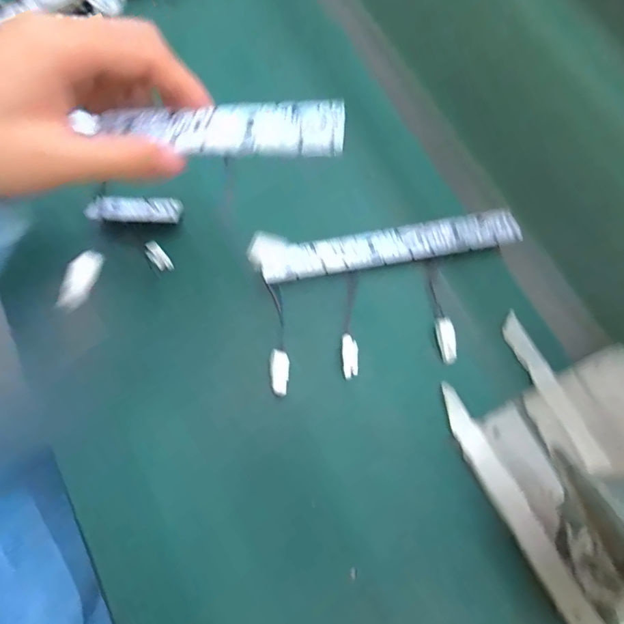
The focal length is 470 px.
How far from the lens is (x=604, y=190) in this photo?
19.18 inches

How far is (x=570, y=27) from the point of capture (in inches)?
20.33

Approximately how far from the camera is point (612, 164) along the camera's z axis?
0.484m

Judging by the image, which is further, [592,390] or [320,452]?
[320,452]

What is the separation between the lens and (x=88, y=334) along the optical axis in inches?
14.93

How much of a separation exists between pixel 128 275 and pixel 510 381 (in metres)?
0.303

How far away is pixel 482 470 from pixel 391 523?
10.6 cm

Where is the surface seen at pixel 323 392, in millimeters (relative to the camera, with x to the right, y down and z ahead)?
(9, 67, 392)

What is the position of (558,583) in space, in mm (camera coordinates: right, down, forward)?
(151, 166, 288)

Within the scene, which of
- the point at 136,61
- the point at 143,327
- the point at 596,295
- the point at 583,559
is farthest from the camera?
the point at 596,295

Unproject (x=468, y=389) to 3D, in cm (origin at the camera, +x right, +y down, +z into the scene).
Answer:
(10.9, 5.4, 33.1)

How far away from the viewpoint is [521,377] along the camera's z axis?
33.2 cm

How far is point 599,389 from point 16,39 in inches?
15.07

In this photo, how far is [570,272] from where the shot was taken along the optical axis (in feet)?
1.618

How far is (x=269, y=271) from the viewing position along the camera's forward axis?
1.105ft

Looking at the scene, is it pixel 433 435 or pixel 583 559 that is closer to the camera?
pixel 583 559

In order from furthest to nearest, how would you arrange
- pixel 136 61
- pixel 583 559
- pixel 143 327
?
pixel 143 327 → pixel 583 559 → pixel 136 61

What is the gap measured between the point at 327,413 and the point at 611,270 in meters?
0.326

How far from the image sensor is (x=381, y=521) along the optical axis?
0.378m

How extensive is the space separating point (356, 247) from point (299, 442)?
0.576ft

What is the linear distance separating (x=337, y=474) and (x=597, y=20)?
558mm

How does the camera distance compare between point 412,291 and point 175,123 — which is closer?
point 175,123

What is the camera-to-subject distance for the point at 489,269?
351 mm
